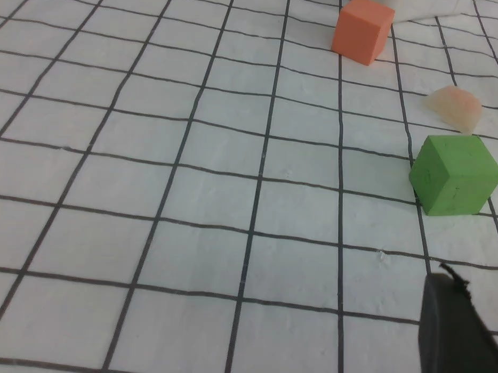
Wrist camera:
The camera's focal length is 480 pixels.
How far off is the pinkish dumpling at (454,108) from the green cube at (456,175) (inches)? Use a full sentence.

In the real scene, the green cube at (456,175) and the pinkish dumpling at (454,108) are separated by 4.6 inches, point to point.

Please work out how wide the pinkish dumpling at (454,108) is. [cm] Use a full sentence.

The real width of the pinkish dumpling at (454,108) is roughly 2.8 centimeters.

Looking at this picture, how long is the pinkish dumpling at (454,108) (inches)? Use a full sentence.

From one end to the other, the pinkish dumpling at (454,108) is roughly 1.7 inches.

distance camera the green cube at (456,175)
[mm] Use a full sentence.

The green cube at (456,175) sits 266 millimeters from the camera.

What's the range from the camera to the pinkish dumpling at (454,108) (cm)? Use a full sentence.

Seen from the camera, the pinkish dumpling at (454,108) lies at a depth of 36.6 centimeters.

